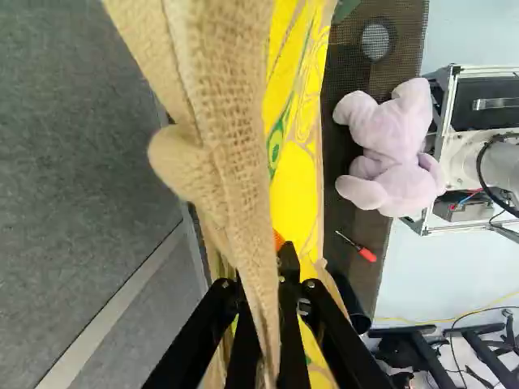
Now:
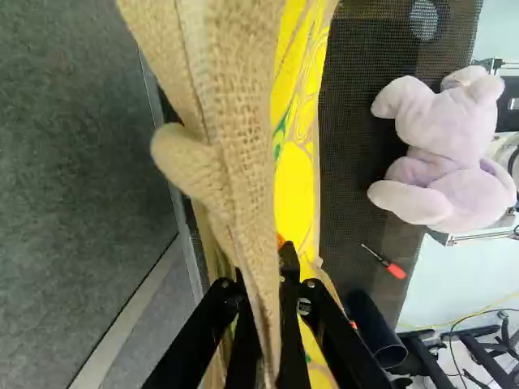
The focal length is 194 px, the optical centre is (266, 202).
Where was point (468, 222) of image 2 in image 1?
[402, 207]
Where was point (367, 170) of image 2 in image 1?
[337, 167]
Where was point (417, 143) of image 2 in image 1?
[364, 144]
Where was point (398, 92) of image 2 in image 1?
[349, 104]
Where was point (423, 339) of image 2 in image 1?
[424, 334]
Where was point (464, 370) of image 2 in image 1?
[466, 367]
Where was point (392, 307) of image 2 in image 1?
[368, 288]
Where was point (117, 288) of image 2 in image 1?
[135, 251]
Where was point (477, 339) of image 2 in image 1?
[480, 336]
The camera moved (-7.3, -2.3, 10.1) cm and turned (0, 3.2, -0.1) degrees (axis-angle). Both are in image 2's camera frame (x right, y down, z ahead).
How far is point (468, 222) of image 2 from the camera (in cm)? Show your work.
In image 1: (402, 207)
Lens distortion: too large to triangulate
Estimated depth ≈ 30.6 cm
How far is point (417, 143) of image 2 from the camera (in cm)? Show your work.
In image 1: (364, 144)
Lens distortion: small
With the camera's turn undone = (364, 144) rotated by (0, -3.2, 0.1) degrees = (351, 146)
Shift in x = 351 - 417 = -66 px
Pixels from centre = 351 - 266 = 85 px
Depth = (focal length * move right - pixels from centre * move ahead) / shift = (194 * (-7.3) - 85 * 10.1) / (-66) = (-1416.2 - 858.5) / (-66) = -2274.7 / (-66) = 34.5 cm
